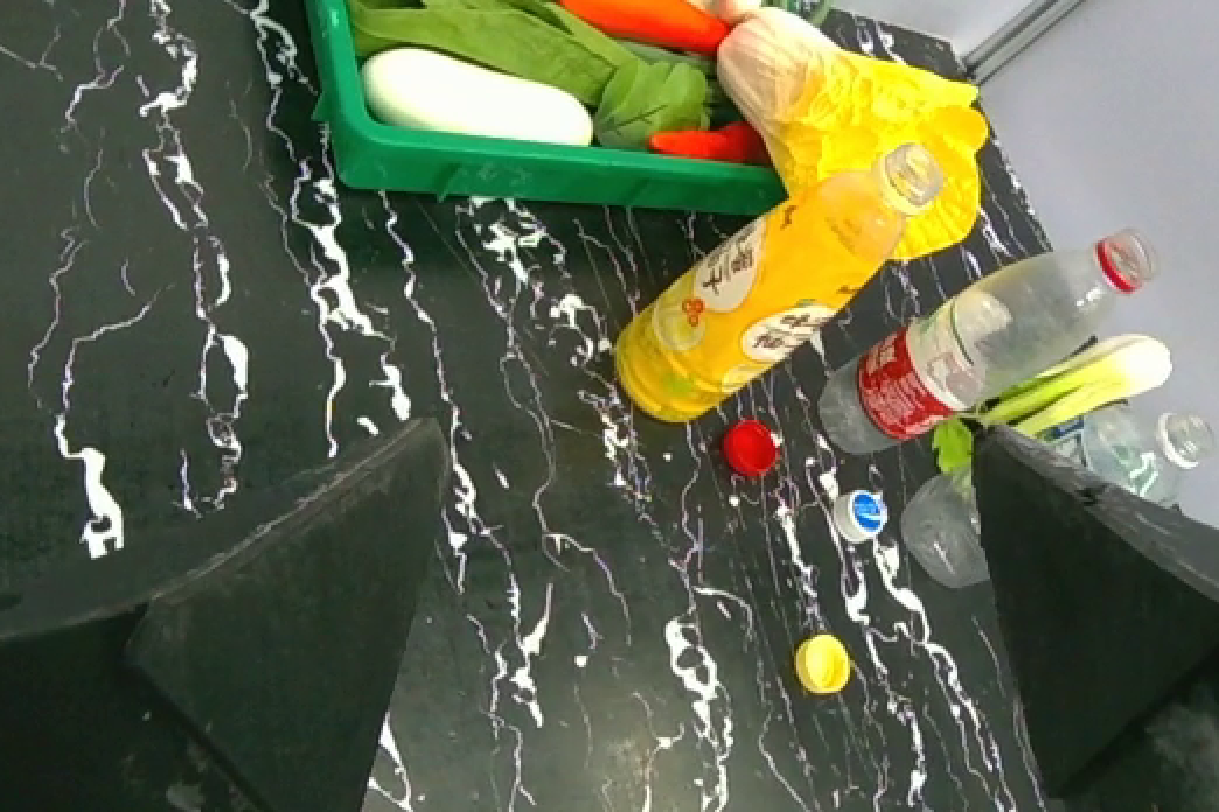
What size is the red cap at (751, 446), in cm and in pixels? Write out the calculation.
True span ≈ 3.7 cm
Opposite edges: (729, 469), (770, 428)
Apparent span = √((770 - 729)² + (469 - 428)²) = 58 px
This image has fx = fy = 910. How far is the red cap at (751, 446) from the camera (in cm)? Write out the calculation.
Depth = focal length × true span / apparent span = 910 × 3.7 / 58 = 58.1 cm
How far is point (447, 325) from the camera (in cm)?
47.5
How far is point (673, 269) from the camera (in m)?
0.590
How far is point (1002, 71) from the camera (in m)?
1.024
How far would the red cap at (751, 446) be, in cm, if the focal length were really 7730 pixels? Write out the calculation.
Depth = focal length × true span / apparent span = 7730 × 3.7 / 58 = 493.1 cm
